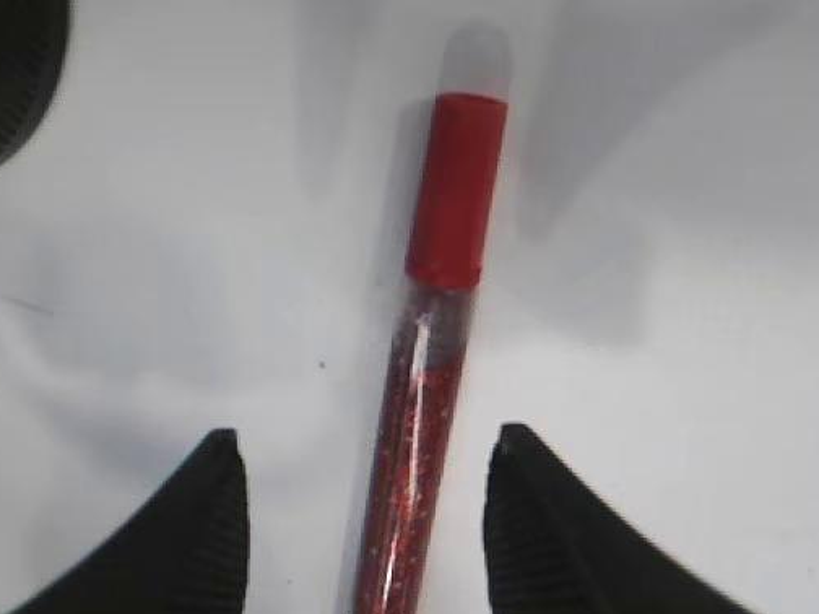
**Question:** Is the colored glue further left than the gripper is?
**Answer:** no

**Question:** Where along the depth axis is the colored glue, counting from the camera? No need to be exact.
**Answer:** Its depth is about 0.15 m.

